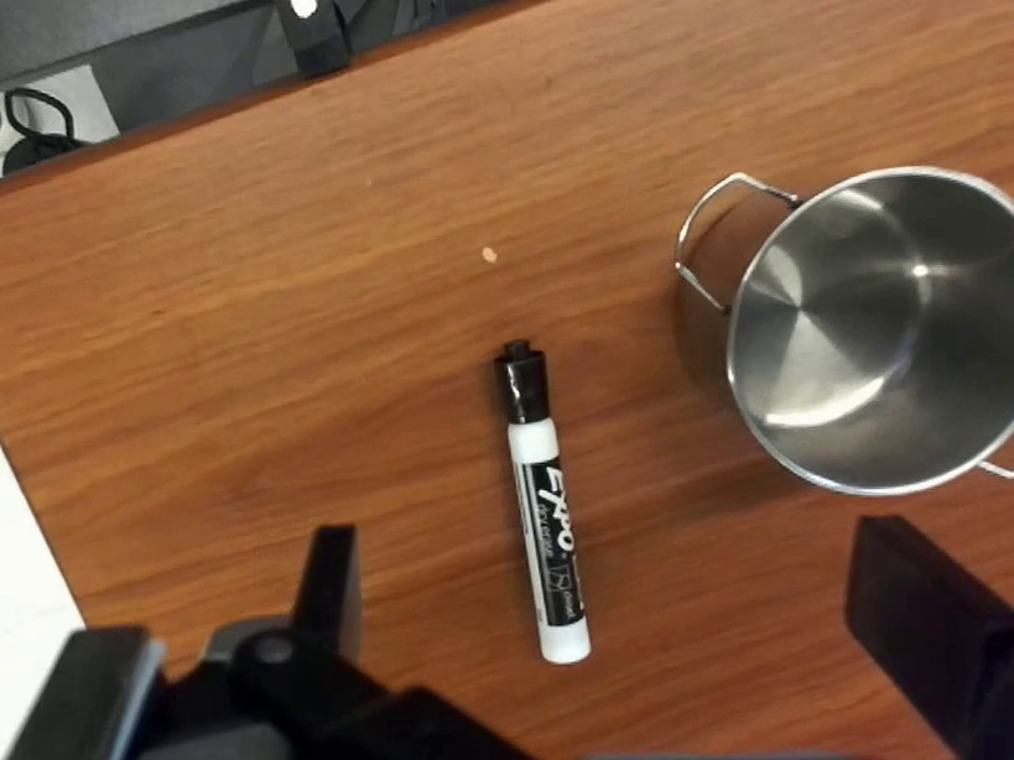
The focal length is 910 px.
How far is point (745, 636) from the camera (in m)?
0.36
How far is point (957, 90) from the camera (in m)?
0.30
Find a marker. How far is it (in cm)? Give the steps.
Location: (519, 363)
Endpoints: (517, 340), (568, 663)
Span in pixels = √((568 − 517)² + (663 − 340)²) = 327 px
Actual span ≈ 11.9 cm
Depth = focal length × actual span ÷ span in pixels = 910 × 11.9 ÷ 327 = 33.1 cm
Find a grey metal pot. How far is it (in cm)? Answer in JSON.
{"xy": [893, 326], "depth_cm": 31.6}
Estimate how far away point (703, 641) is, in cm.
35.7
